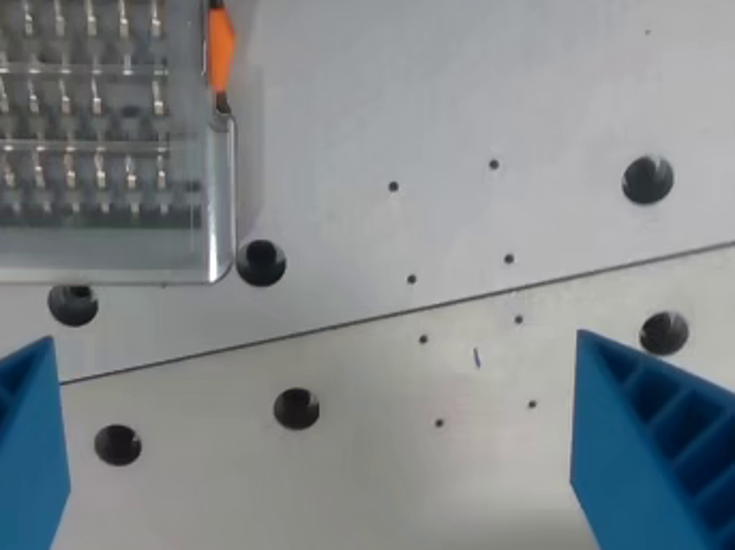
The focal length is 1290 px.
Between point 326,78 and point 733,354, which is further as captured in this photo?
point 733,354

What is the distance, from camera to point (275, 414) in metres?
0.49

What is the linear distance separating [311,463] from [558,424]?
0.10 meters

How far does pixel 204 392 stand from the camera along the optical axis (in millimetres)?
486

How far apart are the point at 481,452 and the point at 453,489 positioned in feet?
0.06

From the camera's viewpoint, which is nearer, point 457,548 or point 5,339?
point 5,339

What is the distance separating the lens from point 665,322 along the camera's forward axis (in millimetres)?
485

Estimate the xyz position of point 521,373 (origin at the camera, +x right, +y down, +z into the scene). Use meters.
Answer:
(0.058, 0.037, 0.489)

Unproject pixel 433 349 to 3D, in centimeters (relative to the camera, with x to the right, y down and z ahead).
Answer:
(2.5, 2.8, 48.4)

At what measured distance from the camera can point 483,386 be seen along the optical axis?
1.611 feet

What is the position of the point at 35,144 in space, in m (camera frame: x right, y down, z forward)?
(-0.110, -0.043, 0.432)

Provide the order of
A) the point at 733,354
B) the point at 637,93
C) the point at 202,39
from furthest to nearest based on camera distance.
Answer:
the point at 733,354, the point at 637,93, the point at 202,39

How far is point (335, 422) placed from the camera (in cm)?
49.4

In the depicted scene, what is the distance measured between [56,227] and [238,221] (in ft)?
0.21

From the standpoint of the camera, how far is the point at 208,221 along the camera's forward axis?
17.58 inches

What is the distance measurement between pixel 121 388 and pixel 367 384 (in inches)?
3.66

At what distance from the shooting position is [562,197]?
466 millimetres

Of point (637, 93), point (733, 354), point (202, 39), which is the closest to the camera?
point (202, 39)

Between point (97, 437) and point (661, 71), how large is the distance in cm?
24.5

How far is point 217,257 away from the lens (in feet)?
1.48

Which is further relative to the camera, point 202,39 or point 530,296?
point 530,296

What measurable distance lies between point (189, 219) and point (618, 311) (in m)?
0.16

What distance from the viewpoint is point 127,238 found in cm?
44.6
